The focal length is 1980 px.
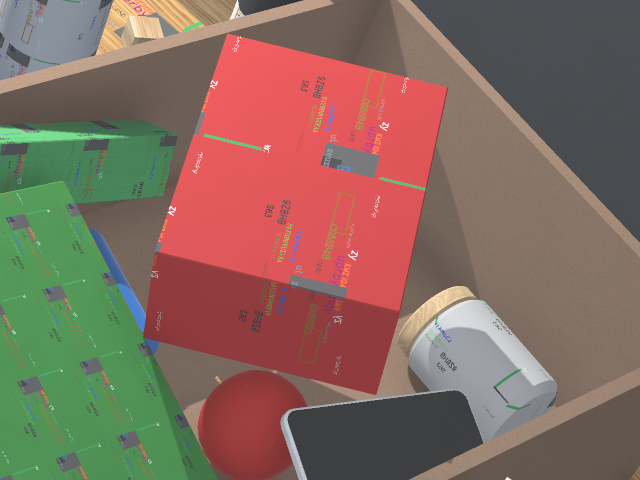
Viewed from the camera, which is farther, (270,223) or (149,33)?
(149,33)

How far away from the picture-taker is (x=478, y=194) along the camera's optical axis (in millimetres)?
1543

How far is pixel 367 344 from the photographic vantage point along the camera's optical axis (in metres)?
1.269

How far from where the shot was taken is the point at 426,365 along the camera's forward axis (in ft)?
4.834

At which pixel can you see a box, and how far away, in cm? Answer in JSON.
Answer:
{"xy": [296, 215], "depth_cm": 127.9}

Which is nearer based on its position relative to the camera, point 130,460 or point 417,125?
point 130,460

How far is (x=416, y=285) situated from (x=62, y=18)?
1.148ft

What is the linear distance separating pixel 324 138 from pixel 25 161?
20.0cm

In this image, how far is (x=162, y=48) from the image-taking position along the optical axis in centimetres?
142.0

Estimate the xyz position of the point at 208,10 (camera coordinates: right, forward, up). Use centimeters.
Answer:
(-17.8, 316.7, 36.7)

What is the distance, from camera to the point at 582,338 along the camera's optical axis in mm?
1501

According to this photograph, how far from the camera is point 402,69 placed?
1.569 metres

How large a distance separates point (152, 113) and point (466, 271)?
0.948ft

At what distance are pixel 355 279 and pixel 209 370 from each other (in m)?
0.237

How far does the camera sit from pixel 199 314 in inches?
50.34

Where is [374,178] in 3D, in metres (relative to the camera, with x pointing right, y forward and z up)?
(0.036, 1.311, 0.041)

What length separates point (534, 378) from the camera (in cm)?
144.7

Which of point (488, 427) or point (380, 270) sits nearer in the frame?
point (380, 270)
